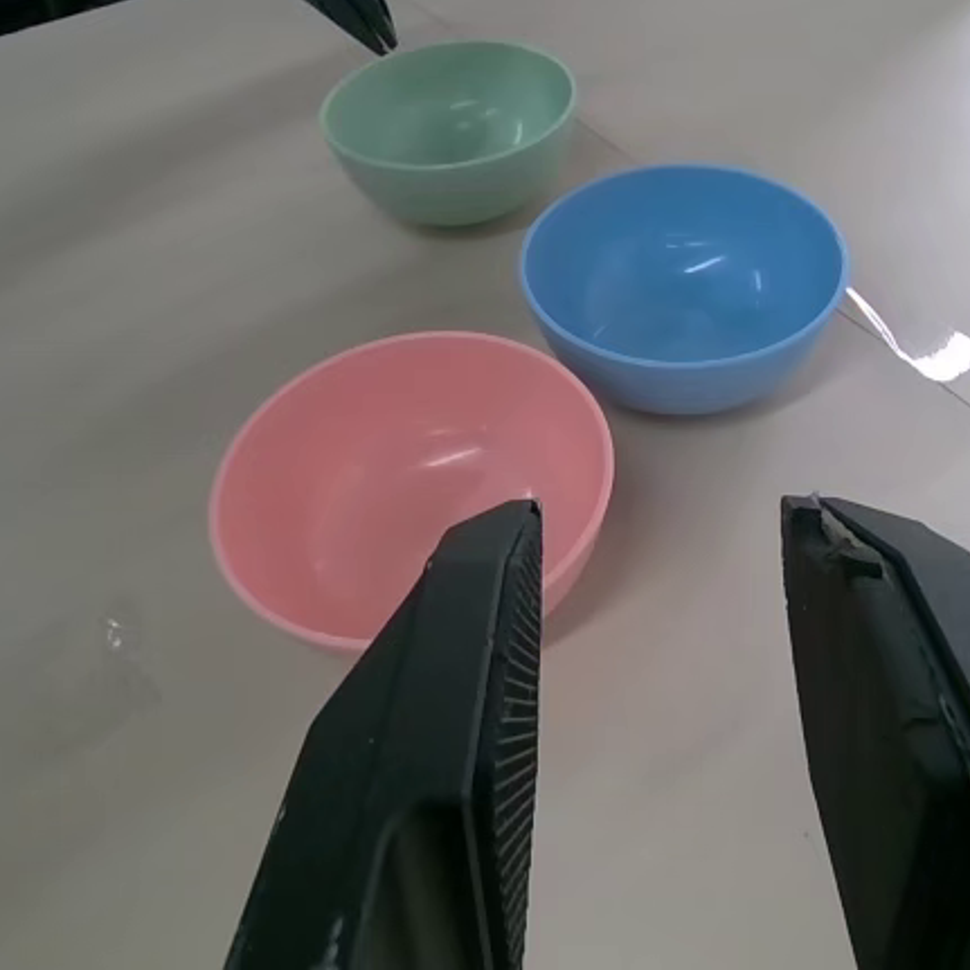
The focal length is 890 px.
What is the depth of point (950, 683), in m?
0.064
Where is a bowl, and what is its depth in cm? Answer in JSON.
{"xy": [448, 115], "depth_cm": 50.2}
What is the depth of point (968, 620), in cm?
6.8
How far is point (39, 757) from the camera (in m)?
0.293
